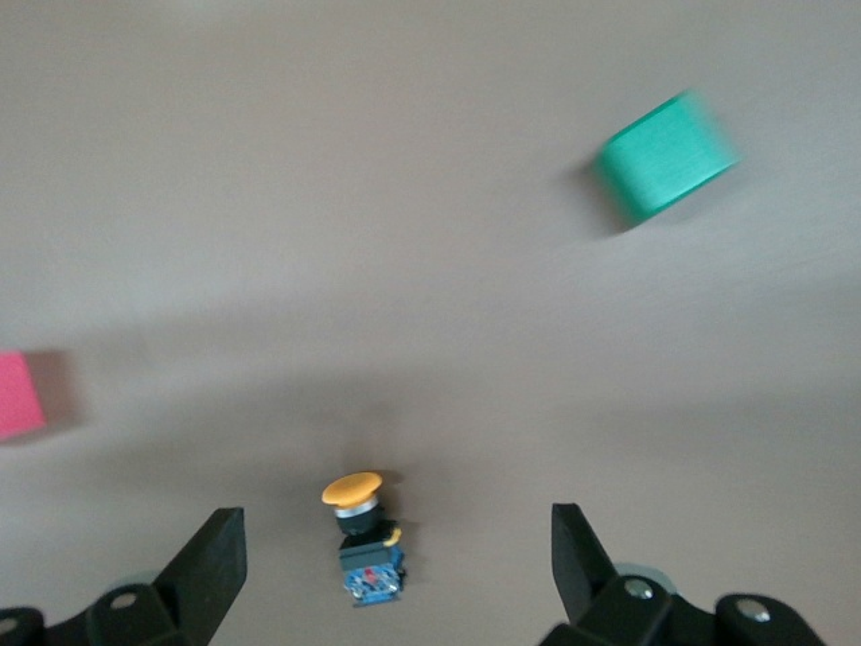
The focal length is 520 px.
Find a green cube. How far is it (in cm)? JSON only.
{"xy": [670, 151], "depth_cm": 27.8}
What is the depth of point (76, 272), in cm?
38.5
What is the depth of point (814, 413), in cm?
31.5
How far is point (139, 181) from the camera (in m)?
0.375
